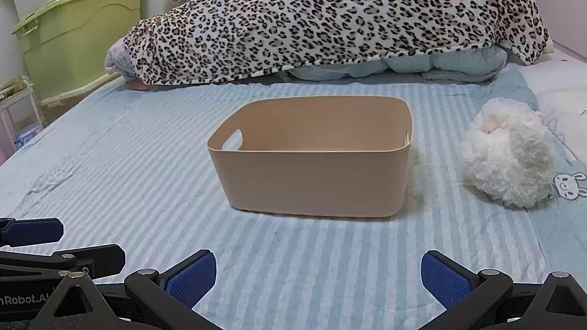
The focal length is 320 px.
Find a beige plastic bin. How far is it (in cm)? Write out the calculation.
Position in the image: (309, 155)
Opposite edges: (211, 156), (409, 156)
Size in the image = 409 - 211 = 198 px
Actual size: about 26.4 cm
Depth = focal length * actual size / size in the image = 320 * 26.4 / 198 = 42.7 cm
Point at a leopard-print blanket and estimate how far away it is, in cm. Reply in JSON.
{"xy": [314, 3], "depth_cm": 82.1}
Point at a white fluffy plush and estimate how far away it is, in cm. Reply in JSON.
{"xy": [508, 157], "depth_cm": 42.0}
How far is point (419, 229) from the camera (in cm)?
42.5
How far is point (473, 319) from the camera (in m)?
0.07
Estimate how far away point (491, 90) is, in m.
0.80
